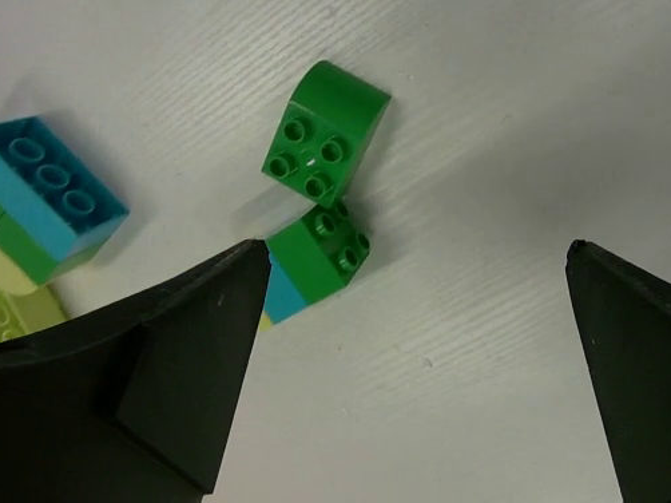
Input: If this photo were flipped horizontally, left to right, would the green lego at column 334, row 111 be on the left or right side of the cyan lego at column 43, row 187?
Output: left
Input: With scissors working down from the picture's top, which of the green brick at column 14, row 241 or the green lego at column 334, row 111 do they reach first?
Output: the green lego
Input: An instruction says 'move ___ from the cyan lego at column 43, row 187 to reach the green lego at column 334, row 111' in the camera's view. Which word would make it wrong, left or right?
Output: left
